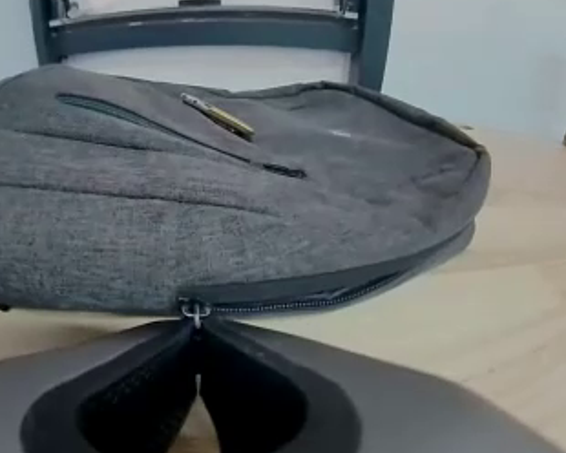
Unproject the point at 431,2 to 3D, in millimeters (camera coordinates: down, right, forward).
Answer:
(-601, 470, 632)

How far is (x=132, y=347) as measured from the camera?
0.075 metres

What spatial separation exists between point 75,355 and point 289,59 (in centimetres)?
80.0

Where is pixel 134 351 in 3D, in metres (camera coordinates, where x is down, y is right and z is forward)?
(0.039, -0.042, 0.073)

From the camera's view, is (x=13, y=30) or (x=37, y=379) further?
(x=13, y=30)

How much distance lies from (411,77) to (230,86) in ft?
1.776

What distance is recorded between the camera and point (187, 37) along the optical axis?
58.1 cm

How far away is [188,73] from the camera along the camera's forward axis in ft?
2.147

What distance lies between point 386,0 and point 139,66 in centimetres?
68.2

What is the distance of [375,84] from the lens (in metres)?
0.702

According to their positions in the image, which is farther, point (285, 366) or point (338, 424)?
point (285, 366)

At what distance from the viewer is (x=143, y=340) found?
0.264 ft

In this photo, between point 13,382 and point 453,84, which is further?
point 453,84

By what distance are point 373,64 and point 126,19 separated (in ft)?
2.196

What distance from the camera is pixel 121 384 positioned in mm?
60

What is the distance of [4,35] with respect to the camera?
0.348 m

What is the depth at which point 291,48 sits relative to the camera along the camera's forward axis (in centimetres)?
66.8
